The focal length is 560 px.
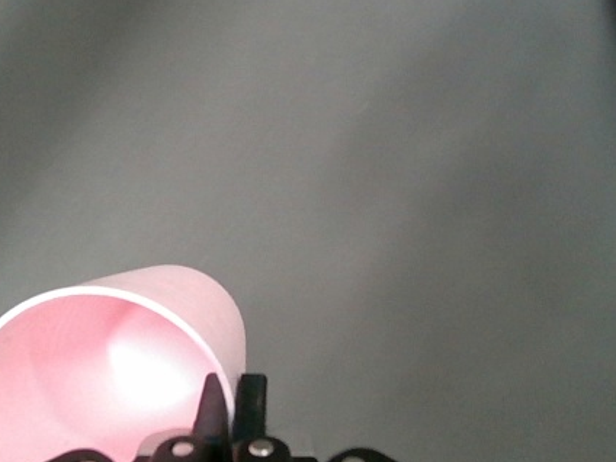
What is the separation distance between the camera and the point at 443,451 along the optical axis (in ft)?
1.91

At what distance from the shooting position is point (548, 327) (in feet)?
1.80

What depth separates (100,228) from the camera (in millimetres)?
523

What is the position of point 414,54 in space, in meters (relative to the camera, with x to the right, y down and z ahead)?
(0.090, -0.151, 0.485)

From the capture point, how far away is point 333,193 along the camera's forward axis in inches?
20.30

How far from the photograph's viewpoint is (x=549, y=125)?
1.643 ft

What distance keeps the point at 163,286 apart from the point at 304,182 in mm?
353

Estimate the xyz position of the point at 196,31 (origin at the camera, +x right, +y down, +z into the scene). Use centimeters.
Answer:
(-9.7, -17.4, 48.0)

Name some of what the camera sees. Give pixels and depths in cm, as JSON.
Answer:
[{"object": "pink cup", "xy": [106, 375], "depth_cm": 20.0}]

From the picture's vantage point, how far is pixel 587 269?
53.4 cm

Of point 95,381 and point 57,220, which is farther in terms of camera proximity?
point 57,220

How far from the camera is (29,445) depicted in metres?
0.16

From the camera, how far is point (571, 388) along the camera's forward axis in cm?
56.4

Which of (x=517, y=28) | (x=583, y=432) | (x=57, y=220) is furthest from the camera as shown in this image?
(x=583, y=432)

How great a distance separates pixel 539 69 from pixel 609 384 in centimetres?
30.7

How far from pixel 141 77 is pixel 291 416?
35.9 centimetres

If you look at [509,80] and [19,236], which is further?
[19,236]

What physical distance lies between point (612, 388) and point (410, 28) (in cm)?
39.1
